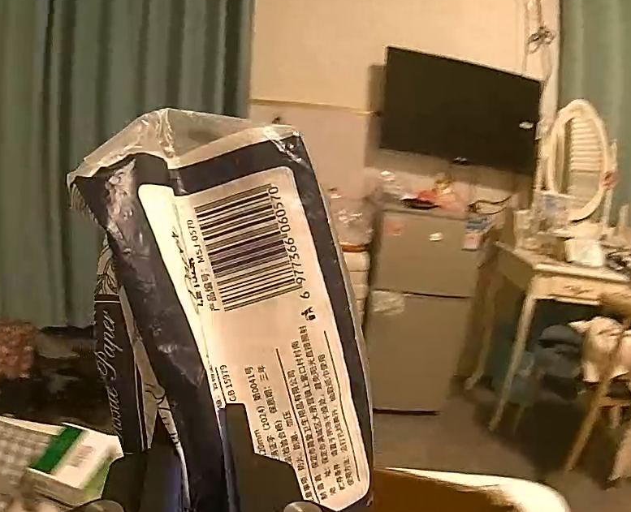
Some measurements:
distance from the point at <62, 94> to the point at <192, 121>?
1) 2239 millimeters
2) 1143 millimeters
1)
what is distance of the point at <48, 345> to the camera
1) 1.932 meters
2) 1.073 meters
1)
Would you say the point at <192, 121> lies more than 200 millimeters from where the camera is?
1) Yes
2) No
2)
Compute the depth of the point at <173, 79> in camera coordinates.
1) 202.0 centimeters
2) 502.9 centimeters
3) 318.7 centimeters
1)
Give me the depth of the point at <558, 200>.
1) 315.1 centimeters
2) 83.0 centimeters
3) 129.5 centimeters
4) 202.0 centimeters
4)
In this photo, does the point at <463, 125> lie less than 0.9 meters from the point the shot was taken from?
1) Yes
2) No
2)
